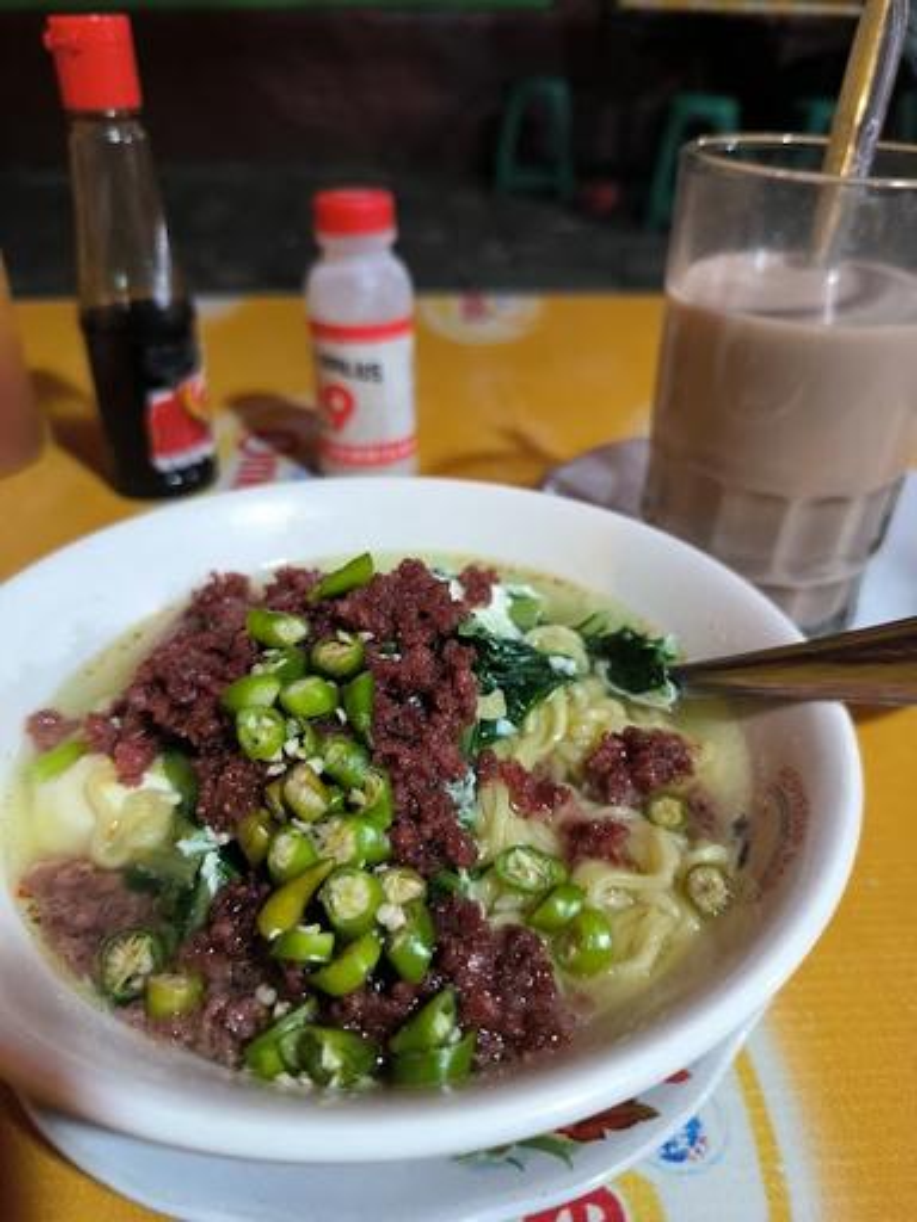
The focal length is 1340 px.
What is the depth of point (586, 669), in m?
0.411
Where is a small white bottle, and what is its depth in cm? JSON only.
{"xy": [361, 337], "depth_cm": 50.5}
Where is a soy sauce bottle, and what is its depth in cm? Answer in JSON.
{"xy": [127, 268], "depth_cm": 49.9}
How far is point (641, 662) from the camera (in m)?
0.407
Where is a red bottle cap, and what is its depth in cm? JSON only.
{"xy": [94, 60], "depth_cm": 44.4}
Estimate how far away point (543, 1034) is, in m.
0.323
